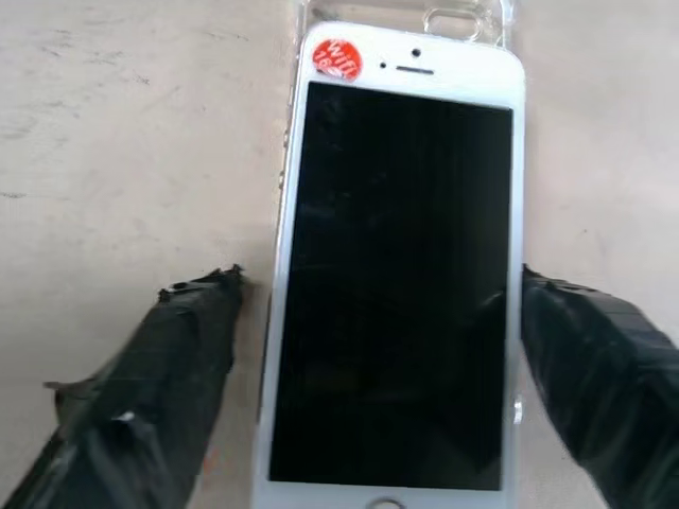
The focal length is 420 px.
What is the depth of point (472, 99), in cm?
10.3
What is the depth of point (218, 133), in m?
0.105
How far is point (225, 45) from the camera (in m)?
0.107
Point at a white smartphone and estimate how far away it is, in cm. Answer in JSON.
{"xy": [352, 418], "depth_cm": 8.5}
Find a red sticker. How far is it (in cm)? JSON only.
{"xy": [335, 55], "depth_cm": 10.1}
